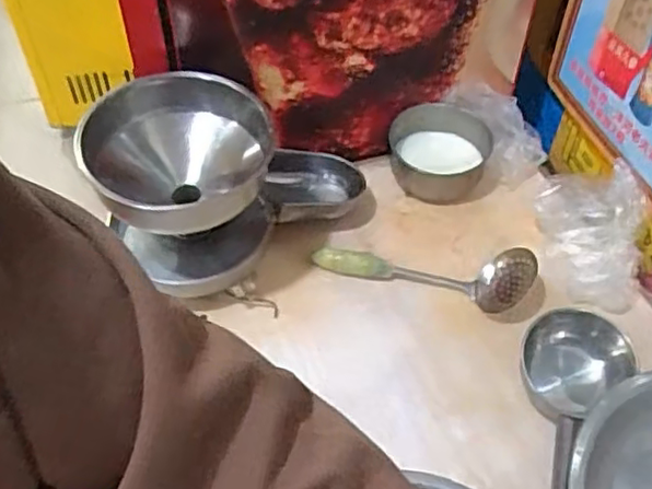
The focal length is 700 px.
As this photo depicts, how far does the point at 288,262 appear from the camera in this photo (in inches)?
43.55

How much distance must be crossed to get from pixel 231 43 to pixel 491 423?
664mm

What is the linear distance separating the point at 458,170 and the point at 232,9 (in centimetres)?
44.6

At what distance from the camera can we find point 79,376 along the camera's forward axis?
0.286 metres

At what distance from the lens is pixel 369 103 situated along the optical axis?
122.0 centimetres

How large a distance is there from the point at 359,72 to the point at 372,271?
0.326 meters

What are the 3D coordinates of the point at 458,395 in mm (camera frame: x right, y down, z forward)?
(179, 202, 952)

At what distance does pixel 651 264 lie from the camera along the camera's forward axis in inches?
43.65

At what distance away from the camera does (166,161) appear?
1.016 meters

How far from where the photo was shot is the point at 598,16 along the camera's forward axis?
1.078 m

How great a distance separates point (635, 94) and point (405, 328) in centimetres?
50.2

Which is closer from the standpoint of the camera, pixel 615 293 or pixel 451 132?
pixel 615 293

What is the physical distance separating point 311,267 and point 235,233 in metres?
0.135

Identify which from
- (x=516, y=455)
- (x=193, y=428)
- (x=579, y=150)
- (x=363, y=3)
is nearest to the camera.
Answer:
(x=193, y=428)

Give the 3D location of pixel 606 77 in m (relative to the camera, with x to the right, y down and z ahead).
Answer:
(0.449, -0.268, 1.095)

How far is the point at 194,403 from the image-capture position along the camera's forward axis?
29.9 centimetres

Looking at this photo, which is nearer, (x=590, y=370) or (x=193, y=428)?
(x=193, y=428)

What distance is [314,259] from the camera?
109.4 cm

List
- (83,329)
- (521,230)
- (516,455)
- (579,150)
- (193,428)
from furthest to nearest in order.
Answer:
1. (579,150)
2. (521,230)
3. (516,455)
4. (193,428)
5. (83,329)

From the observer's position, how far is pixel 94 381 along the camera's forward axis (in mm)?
288

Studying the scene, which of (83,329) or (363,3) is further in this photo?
(363,3)

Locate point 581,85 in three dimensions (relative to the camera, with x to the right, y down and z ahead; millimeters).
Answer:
(432, -268, 1160)

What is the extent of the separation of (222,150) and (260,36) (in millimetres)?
183
